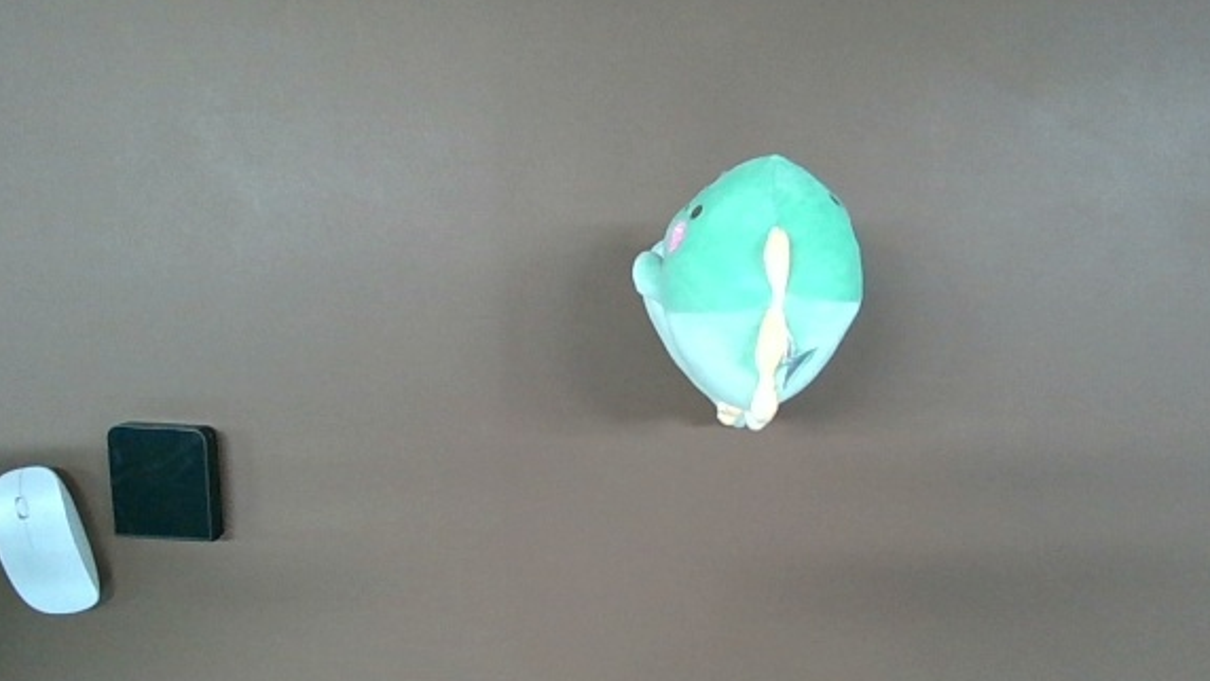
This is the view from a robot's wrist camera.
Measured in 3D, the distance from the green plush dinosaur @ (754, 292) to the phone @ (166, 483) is 45 cm.
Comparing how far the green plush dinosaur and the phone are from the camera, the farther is the phone.
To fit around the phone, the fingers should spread 8 cm.
